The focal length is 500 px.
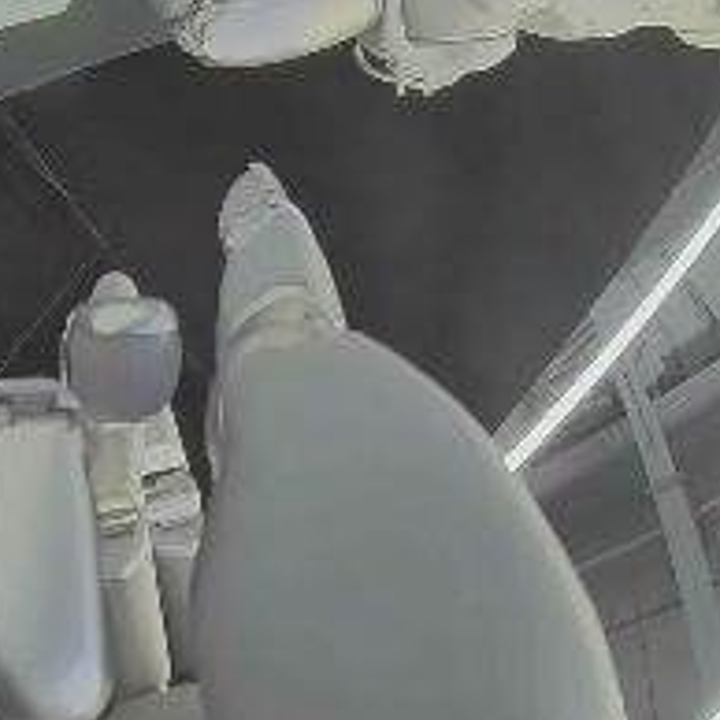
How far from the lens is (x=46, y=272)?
31.25 inches

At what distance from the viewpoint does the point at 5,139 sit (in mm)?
726

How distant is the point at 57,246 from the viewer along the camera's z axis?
0.826m

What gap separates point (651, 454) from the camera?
2.203 m

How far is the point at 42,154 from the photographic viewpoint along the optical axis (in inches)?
31.39
